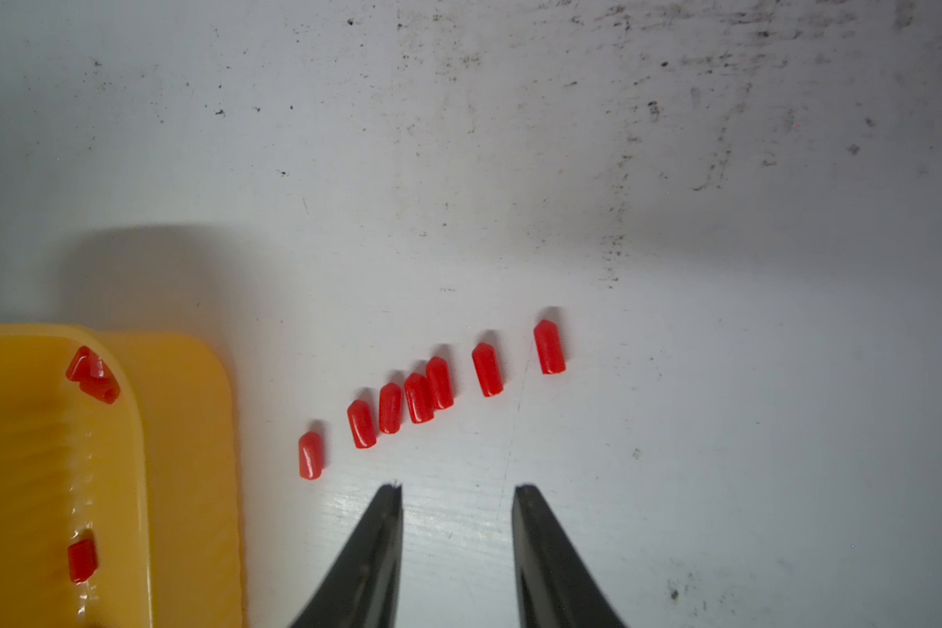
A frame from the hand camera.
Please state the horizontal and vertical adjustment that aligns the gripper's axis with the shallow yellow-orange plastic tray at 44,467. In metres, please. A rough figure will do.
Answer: left 0.27, then down 0.12
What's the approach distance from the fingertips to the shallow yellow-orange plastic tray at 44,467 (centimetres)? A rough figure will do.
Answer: 11
